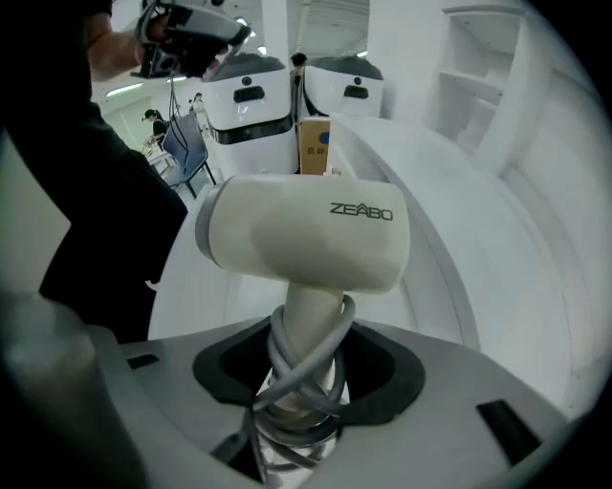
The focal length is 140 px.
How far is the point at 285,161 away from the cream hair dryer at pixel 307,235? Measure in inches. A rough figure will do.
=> 38
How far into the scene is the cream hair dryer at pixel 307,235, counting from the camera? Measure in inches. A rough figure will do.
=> 3
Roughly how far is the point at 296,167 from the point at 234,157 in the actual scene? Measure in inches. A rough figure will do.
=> 16
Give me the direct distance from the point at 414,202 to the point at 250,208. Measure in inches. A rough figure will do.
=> 7
